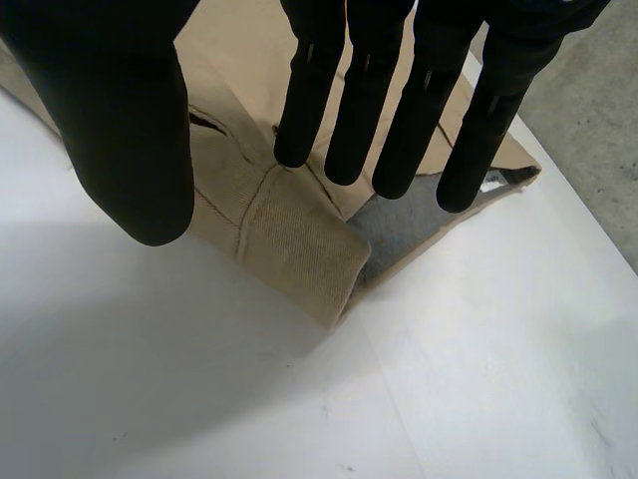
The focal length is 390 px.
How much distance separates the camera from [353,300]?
0.171 metres

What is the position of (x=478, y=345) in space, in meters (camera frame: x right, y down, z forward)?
(0.086, 0.058, 0.207)

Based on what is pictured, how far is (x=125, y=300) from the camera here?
11.8 centimetres

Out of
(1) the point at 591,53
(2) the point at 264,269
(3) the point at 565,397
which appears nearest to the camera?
(2) the point at 264,269

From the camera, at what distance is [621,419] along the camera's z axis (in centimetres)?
25.4

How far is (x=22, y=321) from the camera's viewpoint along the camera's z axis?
0.336ft

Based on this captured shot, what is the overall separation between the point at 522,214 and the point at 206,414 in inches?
13.60

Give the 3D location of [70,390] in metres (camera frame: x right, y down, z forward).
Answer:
(-0.063, 0.040, 0.100)

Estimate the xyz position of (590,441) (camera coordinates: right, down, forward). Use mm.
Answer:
(155, 116, 220)

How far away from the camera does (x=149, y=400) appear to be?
0.108 meters

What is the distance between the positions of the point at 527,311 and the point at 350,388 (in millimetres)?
169

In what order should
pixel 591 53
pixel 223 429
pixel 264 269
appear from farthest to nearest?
pixel 591 53
pixel 264 269
pixel 223 429

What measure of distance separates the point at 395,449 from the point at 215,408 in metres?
0.071

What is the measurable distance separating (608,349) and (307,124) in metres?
0.308

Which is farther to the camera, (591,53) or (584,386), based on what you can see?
(591,53)

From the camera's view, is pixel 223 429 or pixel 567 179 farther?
pixel 567 179

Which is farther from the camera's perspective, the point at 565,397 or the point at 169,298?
the point at 565,397

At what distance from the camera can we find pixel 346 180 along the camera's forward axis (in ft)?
0.527

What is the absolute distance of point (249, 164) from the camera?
15.1cm

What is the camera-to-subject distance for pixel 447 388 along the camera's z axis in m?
0.176

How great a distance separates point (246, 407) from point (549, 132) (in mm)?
655

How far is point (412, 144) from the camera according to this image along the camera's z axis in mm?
146

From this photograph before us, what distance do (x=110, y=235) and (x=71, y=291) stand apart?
0.022m
